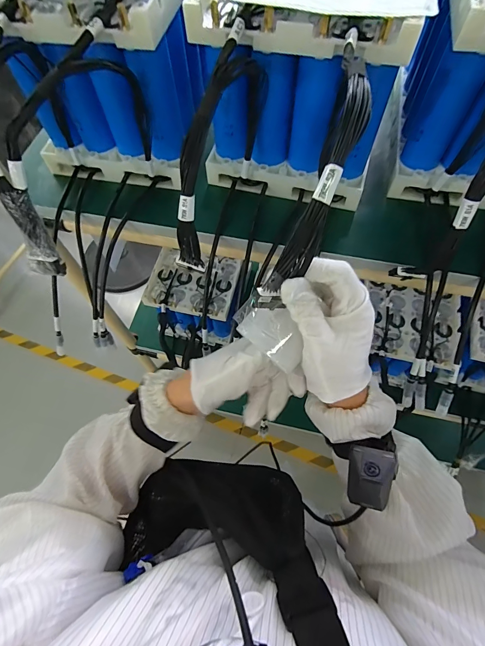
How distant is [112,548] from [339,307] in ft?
0.989

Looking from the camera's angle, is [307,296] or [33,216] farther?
[33,216]

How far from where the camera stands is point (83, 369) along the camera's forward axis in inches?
55.27

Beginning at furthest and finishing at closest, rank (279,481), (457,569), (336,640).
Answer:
(279,481) → (457,569) → (336,640)

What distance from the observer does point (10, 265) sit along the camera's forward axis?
5.276ft

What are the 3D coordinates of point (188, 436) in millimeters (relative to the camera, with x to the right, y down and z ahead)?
(-52, 110, 323)

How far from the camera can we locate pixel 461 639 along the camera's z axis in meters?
0.230

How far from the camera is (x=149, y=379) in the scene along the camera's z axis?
323mm

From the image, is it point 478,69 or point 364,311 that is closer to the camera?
point 364,311

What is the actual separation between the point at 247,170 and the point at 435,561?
399 mm

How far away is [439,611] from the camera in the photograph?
245 mm

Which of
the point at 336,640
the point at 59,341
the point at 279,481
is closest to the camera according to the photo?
the point at 336,640

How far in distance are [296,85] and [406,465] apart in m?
0.348

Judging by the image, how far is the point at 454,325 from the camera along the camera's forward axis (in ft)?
1.981

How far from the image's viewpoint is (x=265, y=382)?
327mm

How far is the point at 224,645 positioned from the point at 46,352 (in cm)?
169.9

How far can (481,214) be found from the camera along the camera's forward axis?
0.356 metres

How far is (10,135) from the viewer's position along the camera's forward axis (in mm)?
240

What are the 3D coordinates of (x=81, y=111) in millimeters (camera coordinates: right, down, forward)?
(-160, -208, 339)

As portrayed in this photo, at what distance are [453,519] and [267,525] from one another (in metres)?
0.154

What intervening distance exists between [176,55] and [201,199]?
0.126 metres

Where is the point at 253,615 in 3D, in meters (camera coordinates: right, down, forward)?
(0.007, 0.196, 0.220)

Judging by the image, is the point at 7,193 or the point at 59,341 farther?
the point at 59,341
